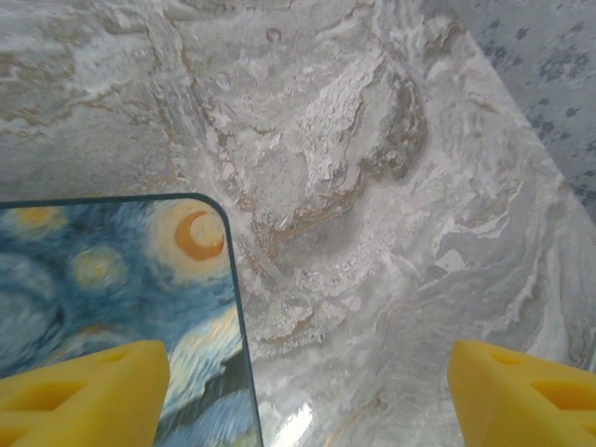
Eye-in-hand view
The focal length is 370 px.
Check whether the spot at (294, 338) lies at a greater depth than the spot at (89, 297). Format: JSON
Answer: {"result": true}
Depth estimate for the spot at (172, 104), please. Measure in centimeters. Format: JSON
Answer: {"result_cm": 22.7}
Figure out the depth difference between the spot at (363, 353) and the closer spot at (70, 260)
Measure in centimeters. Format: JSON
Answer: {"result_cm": 13.6}
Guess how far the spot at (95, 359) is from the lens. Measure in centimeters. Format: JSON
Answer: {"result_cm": 7.9}
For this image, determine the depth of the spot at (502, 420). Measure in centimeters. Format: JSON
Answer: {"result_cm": 6.9}
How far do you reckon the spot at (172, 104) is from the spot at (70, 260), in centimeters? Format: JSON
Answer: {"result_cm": 13.7}
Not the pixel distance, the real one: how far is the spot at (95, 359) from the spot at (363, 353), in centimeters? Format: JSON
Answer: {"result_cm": 21.0}
